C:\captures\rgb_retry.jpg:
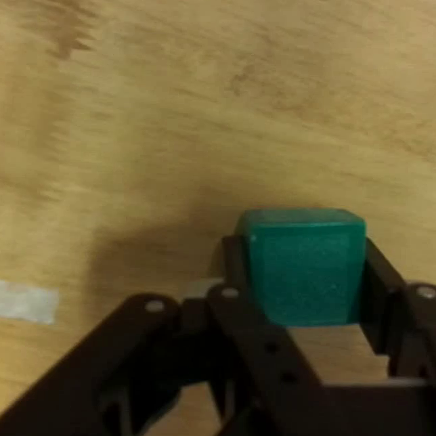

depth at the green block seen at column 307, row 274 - 5.8 inches.
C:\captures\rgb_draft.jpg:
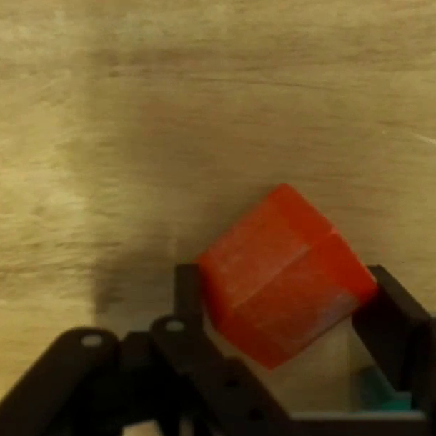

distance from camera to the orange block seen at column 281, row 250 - 5.7 inches.
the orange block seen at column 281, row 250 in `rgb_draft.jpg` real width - 1.7 inches.
